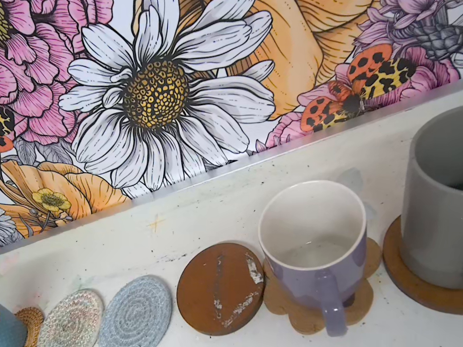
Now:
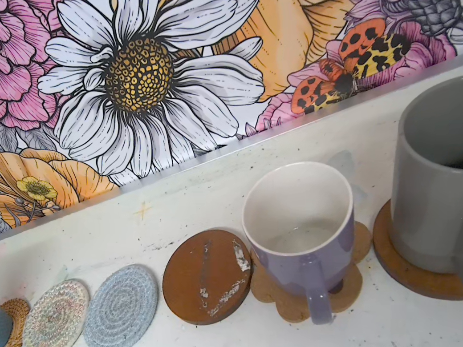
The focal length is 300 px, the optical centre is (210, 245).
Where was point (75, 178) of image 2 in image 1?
[89, 190]
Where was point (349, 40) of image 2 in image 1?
[357, 64]
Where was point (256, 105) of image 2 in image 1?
[267, 123]
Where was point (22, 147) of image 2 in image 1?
[40, 161]
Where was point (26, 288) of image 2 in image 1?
[40, 297]
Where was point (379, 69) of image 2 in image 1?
[385, 90]
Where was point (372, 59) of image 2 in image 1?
[379, 81]
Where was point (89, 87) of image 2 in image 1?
[107, 105]
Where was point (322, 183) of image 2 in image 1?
[336, 200]
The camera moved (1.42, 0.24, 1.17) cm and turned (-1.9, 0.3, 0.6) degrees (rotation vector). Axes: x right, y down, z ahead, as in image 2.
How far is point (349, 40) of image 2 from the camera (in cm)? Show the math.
In image 1: (357, 64)
Lens distortion: small, but non-square pixels can throw off triangulation
Estimated depth: about 37.7 cm
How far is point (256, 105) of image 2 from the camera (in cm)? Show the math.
In image 1: (267, 123)
Lens distortion: small, but non-square pixels can throw off triangulation
Estimated depth: about 44.0 cm
